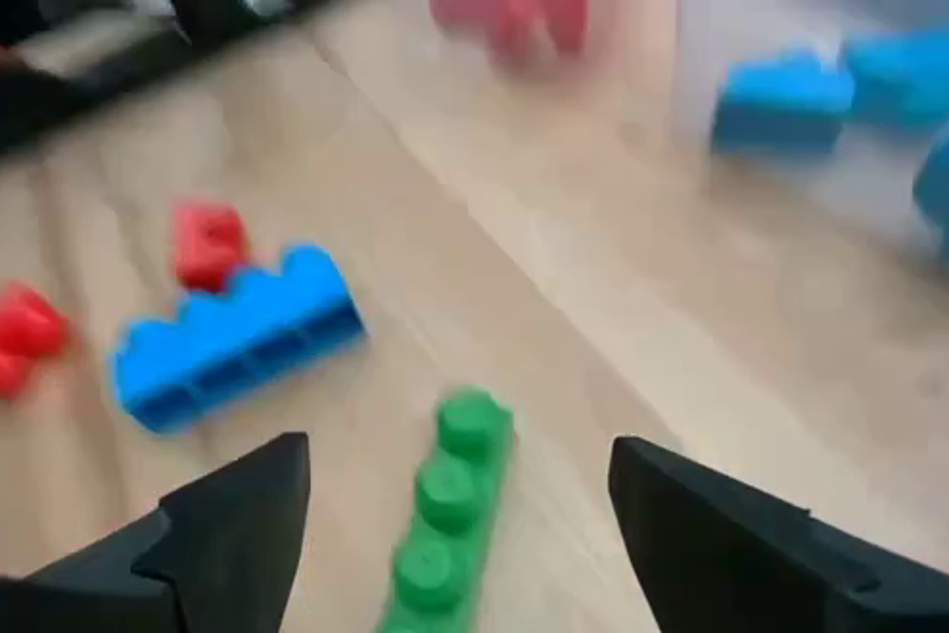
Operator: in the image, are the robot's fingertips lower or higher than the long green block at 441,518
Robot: Higher.
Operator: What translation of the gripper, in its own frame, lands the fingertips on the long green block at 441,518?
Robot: 0.1 cm right / 9.5 cm down / 11.1 cm forward.
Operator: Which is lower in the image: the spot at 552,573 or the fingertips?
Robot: The spot at 552,573.
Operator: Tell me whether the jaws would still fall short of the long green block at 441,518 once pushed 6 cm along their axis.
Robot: Yes.
